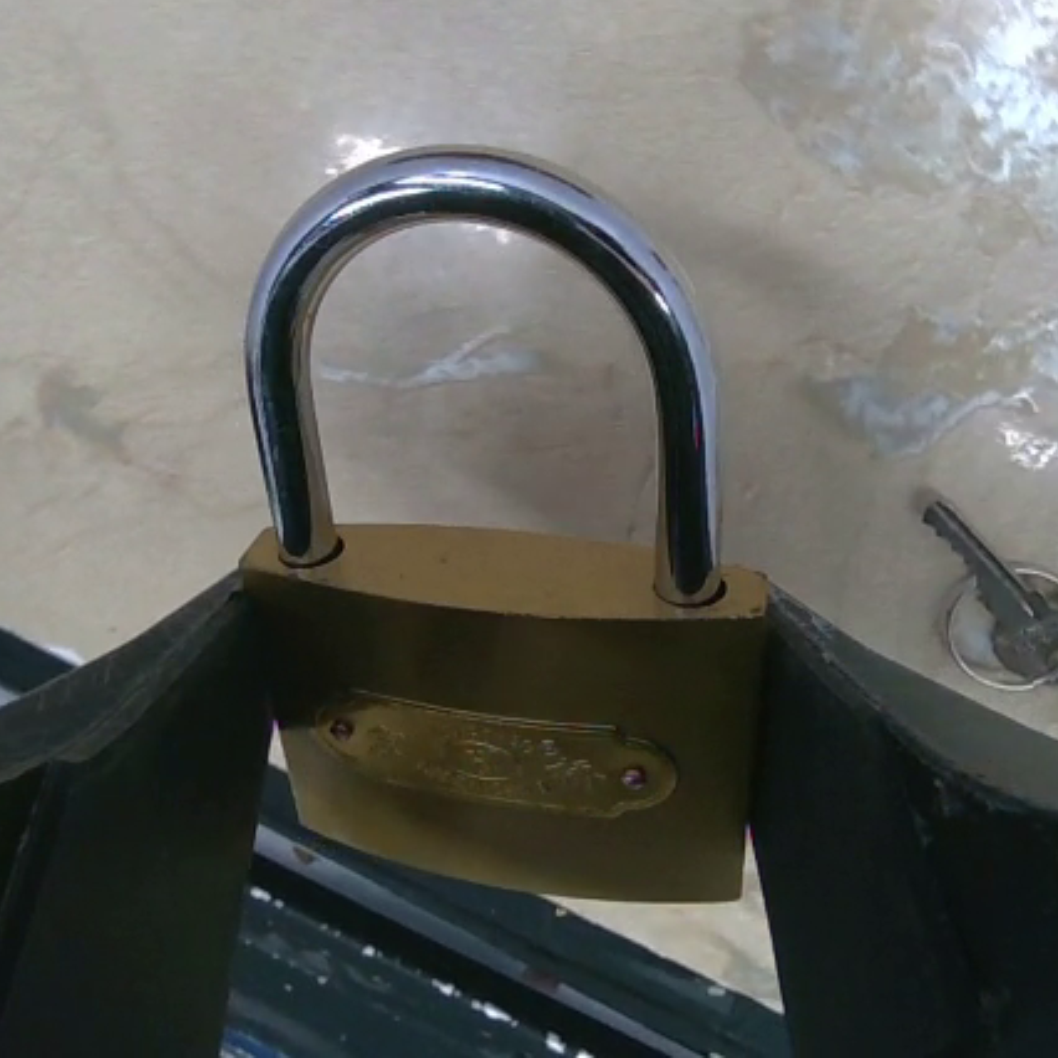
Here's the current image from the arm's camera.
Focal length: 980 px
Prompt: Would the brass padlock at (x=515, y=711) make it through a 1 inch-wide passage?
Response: no

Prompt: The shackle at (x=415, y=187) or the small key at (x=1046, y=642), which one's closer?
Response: the shackle

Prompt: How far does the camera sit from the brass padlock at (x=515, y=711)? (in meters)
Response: 0.119 meters

